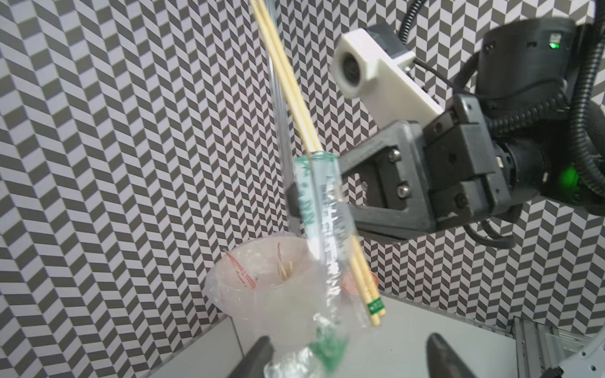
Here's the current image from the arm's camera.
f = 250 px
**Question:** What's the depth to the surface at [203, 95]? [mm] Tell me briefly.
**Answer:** The surface at [203, 95] is at a depth of 655 mm.

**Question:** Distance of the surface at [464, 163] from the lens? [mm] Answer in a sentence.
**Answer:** From the lens, the surface at [464, 163] is about 118 mm away.

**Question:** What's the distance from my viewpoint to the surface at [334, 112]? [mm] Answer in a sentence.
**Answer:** Measured from the camera, the surface at [334, 112] is 708 mm away.

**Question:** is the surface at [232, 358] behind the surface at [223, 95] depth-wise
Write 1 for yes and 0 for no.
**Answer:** 0

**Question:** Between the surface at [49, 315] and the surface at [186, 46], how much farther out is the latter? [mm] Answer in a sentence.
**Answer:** From the camera, the surface at [186, 46] is more distant than the surface at [49, 315] by 127 mm.

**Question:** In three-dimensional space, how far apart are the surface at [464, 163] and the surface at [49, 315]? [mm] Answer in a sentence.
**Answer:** The estimated distance from the surface at [49, 315] to the surface at [464, 163] is 672 mm.

